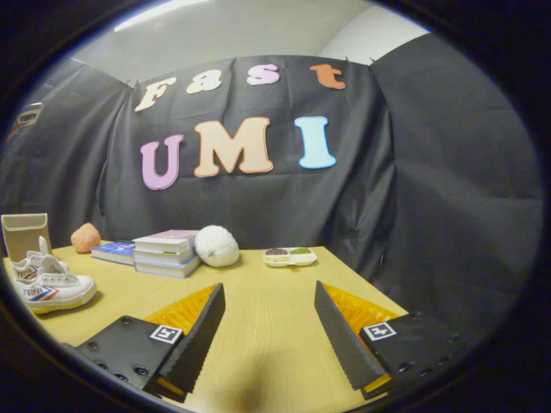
<question>Point to any books, then give the depth in centimetres.</question>
<answer>(167, 256), 41.4 cm</answer>
